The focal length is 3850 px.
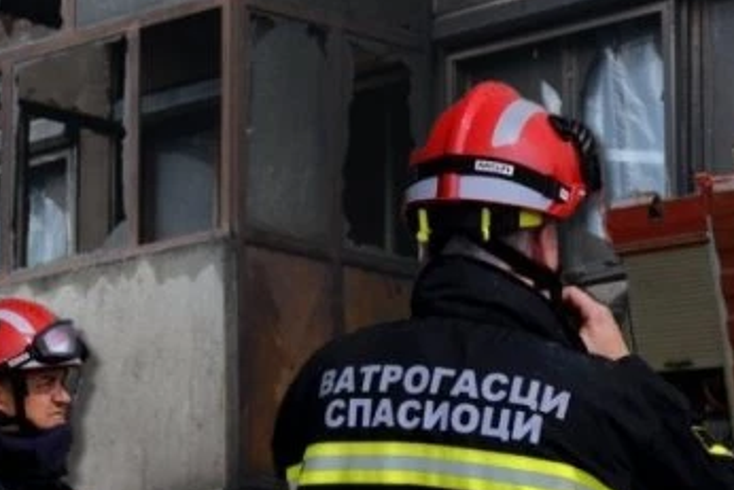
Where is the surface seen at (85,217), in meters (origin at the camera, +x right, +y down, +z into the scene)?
(-1.38, -0.14, 18.80)

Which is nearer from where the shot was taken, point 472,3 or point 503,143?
point 503,143

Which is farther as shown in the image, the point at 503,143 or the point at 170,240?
the point at 170,240

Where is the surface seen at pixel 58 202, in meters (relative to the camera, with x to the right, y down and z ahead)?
(-1.54, -0.21, 19.17)

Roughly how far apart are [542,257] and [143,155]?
12.6 meters

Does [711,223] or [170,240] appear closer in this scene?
[711,223]

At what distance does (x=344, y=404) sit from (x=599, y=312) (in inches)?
18.3

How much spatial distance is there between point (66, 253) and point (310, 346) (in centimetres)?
177

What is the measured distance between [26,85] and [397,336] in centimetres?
1319

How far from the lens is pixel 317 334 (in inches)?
696

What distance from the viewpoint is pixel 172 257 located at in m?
17.6

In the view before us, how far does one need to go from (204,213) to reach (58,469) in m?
9.70

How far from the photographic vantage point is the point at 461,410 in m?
5.70

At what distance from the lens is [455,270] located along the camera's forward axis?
585 centimetres

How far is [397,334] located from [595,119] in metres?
11.9

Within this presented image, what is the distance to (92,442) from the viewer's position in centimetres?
1773

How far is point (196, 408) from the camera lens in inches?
678

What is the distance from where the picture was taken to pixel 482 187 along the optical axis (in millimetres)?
5872

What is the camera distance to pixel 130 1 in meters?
18.2

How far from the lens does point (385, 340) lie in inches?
231

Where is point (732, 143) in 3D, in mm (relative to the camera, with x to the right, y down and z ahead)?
(1598, -445, 16896)

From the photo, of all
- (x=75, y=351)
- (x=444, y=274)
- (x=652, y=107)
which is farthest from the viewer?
(x=652, y=107)

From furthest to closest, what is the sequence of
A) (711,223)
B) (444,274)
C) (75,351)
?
(711,223) → (75,351) → (444,274)
